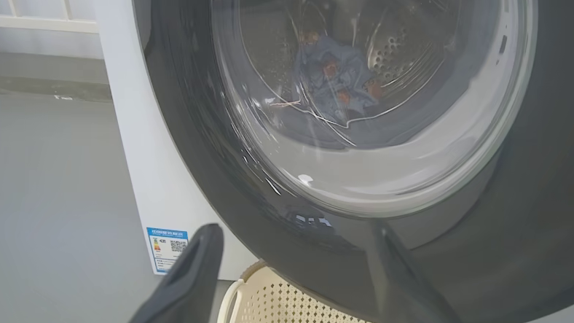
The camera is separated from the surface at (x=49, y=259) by 67.8 centimeters.
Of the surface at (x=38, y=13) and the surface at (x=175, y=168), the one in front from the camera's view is the surface at (x=175, y=168).
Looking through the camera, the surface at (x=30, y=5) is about 110.2 centimeters away.
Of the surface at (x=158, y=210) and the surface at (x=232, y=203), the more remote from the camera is the surface at (x=158, y=210).
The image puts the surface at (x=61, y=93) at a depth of 124.2 centimeters.
